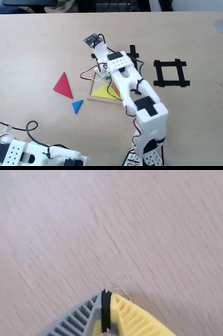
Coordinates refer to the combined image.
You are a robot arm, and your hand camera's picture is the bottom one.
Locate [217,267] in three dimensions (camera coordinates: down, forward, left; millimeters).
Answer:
(7, 127, -52)

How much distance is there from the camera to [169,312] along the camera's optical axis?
13.3 cm

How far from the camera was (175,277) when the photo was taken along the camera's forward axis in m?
0.13

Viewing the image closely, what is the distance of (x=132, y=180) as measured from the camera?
129mm

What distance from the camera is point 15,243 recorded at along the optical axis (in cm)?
14.2

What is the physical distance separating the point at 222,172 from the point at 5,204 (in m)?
0.11

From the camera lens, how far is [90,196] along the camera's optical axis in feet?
0.44

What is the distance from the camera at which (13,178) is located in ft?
0.46

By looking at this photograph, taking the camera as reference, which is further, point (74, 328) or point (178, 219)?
point (178, 219)

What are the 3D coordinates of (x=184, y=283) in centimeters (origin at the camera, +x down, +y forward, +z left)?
(1.5, 13.1, -3.7)

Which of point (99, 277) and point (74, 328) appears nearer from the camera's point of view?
point (74, 328)

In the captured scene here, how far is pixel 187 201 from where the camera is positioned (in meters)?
0.13

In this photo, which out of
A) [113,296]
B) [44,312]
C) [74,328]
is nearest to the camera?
[74,328]

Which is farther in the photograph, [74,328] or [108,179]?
[108,179]

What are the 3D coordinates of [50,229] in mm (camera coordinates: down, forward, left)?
(-12, 139, 32)

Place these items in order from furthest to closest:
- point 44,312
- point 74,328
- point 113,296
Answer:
point 44,312, point 113,296, point 74,328

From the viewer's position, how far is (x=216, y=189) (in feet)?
0.41

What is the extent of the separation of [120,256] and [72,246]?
2.6 cm

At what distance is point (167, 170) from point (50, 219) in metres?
0.06

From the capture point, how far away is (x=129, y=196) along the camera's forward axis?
5.13 inches

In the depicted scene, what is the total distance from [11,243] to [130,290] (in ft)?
0.23

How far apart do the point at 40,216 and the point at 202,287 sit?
0.09m

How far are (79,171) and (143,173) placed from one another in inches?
1.25
